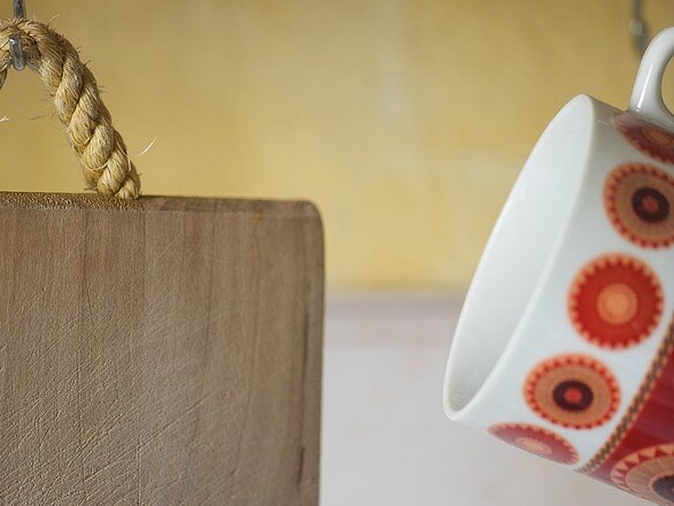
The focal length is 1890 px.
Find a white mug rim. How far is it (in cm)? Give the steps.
Pixel: (547, 267)
Opposite edges: (450, 415), (593, 97)
Apparent size = sqrt((593 - 450)**2 + (415 - 97)**2) = 349 px
Real size ~ 8.0 cm
Depth = focal length * real size / apparent size = 1890 * 8.0 / 349 = 43.3 cm
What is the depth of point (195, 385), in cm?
45.1
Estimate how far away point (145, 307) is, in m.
0.450
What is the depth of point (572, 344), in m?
0.416
